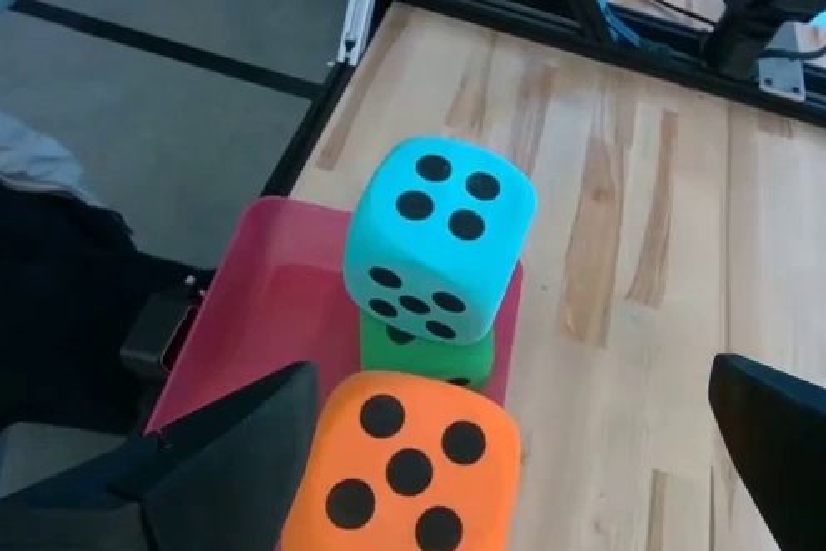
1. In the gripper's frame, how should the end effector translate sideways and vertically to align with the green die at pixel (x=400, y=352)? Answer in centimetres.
5.3 centimetres left, 8.0 centimetres down.
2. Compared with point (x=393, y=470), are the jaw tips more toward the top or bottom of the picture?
Top.
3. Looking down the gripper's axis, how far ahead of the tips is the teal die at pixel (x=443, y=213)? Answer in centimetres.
15.5 centimetres.
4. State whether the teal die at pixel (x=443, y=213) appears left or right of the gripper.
Left.
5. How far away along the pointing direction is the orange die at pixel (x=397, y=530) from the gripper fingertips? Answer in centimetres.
5.2 centimetres.
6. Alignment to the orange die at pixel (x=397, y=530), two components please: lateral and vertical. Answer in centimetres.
3.8 centimetres left, 8.7 centimetres down.
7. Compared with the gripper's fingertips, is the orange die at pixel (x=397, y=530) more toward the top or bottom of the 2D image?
Bottom.
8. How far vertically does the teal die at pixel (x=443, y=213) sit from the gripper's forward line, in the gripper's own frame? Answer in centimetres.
0.3 centimetres up.
